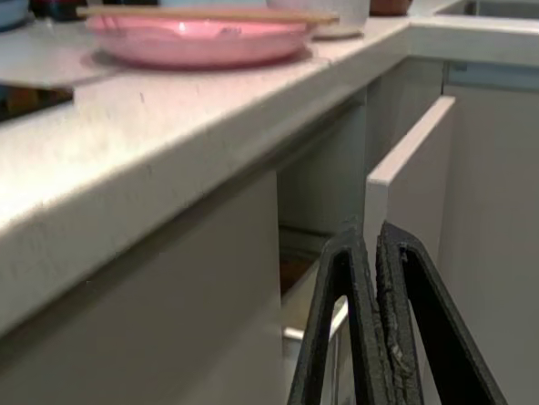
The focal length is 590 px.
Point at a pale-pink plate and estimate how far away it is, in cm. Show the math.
Location: (147, 41)
Endpoints: (99, 41), (304, 47)
Apparent span = √((304 − 99)² + (47 − 41)²) = 205 px
Real span ≈ 16.6 cm
Distance from the camera = focal length × real span ÷ apparent span = 590 × 16.6 ÷ 205 = 47.8 cm
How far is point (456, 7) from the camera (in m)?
1.011
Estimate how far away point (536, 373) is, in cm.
94.0
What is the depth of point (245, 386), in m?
0.543
